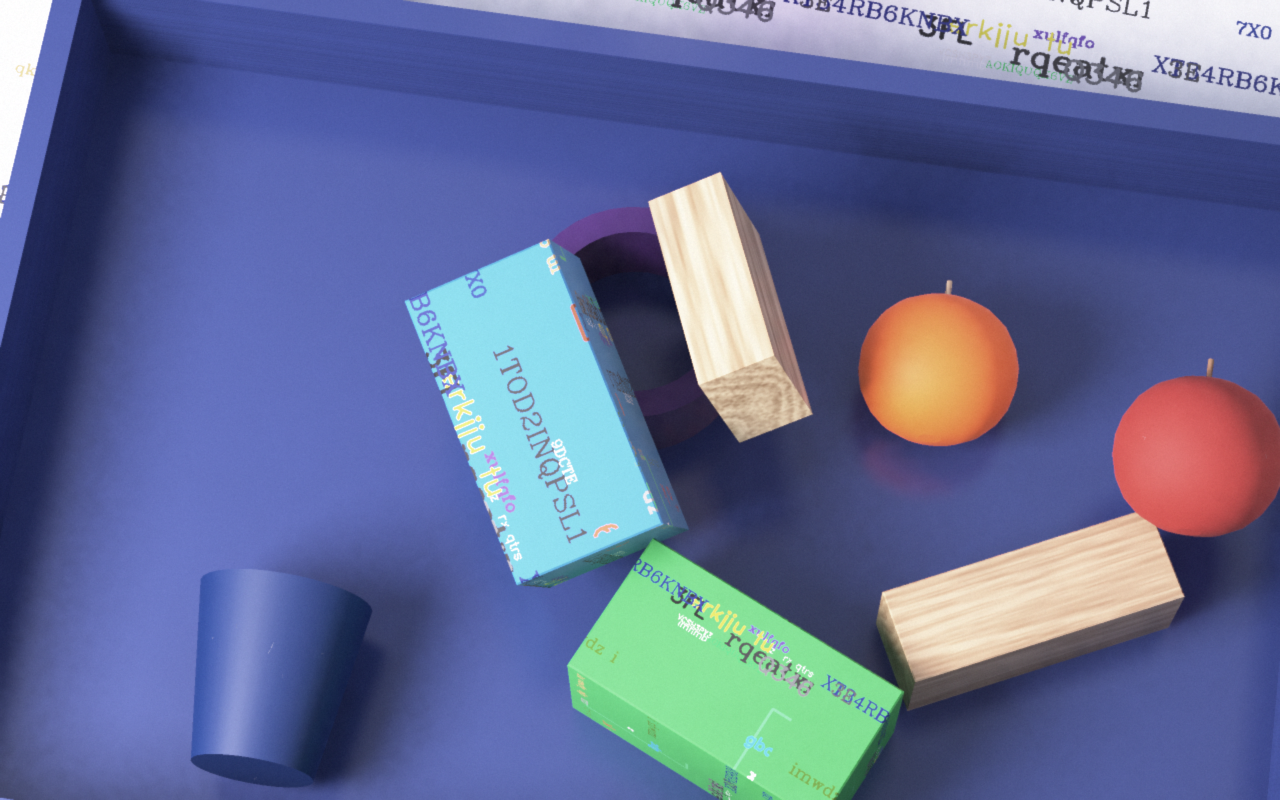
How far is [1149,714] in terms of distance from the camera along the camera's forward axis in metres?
1.423

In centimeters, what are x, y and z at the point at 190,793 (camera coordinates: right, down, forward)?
(-19.7, 17.2, 141.6)

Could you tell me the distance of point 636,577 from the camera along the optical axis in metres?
1.370

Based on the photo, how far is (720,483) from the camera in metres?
1.461

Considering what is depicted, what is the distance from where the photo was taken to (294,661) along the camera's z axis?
1.366 meters

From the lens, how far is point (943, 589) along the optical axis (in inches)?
54.73

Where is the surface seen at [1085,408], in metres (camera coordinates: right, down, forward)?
(0.203, 0.004, 1.471)

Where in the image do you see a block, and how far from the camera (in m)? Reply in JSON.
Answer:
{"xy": [1028, 609], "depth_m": 1.387}

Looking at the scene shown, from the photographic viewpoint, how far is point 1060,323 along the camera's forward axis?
4.872ft

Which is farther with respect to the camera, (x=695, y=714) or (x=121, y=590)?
(x=121, y=590)

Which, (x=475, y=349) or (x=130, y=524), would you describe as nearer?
(x=475, y=349)

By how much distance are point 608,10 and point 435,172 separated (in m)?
0.117

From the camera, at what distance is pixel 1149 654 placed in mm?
1432

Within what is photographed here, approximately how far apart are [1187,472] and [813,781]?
0.202 meters

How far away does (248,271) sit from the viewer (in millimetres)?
1498

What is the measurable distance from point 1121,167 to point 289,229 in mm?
386

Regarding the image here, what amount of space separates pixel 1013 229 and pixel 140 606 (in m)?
0.436
